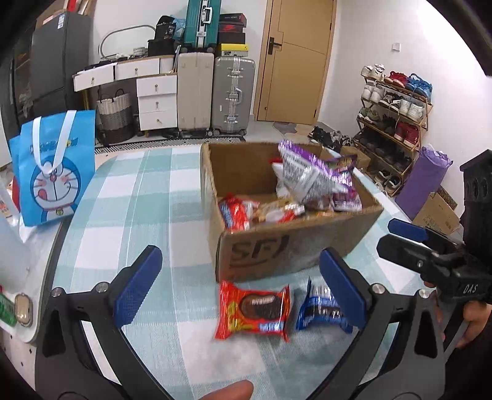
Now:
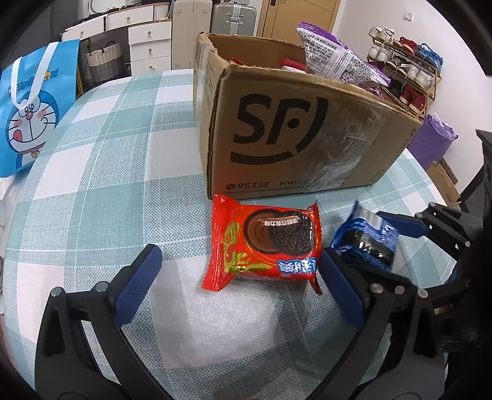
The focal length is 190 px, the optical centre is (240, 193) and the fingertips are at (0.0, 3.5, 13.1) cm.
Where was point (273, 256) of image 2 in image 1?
[256, 321]
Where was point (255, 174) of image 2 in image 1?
[246, 271]
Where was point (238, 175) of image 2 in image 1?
[235, 272]
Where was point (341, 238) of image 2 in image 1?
[303, 309]
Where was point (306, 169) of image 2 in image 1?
[282, 264]
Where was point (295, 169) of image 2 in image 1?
[273, 265]
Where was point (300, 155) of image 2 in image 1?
[275, 259]
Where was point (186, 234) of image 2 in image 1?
[203, 305]
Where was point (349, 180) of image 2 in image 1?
[319, 260]
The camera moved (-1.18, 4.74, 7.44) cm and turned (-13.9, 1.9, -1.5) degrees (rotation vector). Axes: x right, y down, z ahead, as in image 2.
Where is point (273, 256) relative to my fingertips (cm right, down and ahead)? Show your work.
Match in image 1: (256, 321)
Lens distortion: noticeable, but triangulation still works here
With the camera's turn undone = (256, 321) rotated by (13.9, -1.9, 1.5) degrees = (246, 262)
Disparity in x = 246 - 273 = -27 px
Pixels from centre = 246 - 240 = 6 px
Depth = (focal length × move right - pixels from centre × move ahead) / disparity = (190 × (-1.18) - 6 × 7.44) / (-27) = (-224.2 - 44.64) / (-27) = -268.84 / (-27) = 10.0 cm
Right of the camera ≈ 1.8 cm
Down from the camera ≈ 3.5 cm
From the fingertips = (right, down, depth) - fingertips = (1.8, 3.5, 10.0) - (0.0, 3.5, 13.1) = (1.8, 0.0, -3.1) cm
If I closed now, would that point be between the fingertips? maybe
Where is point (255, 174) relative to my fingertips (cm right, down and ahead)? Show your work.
Match in image 1: (246, 271)
Lens distortion: too large to triangulate
Depth ≈ 12.7 cm
Right of the camera = (x - centre x) × depth / focal length = (255 - 240) × 12.7 / 190 = 1.0 cm
Down from the camera = (y - centre y) × depth / focal length = (174 - 193) × 12.7 / 190 = -1.3 cm
From the fingertips = (right, down, depth) - fingertips = (1.0, -1.3, 12.7) - (0.0, 3.5, 13.1) = (1.0, -4.8, -0.4) cm
If I closed now, would that point be between the fingertips? no
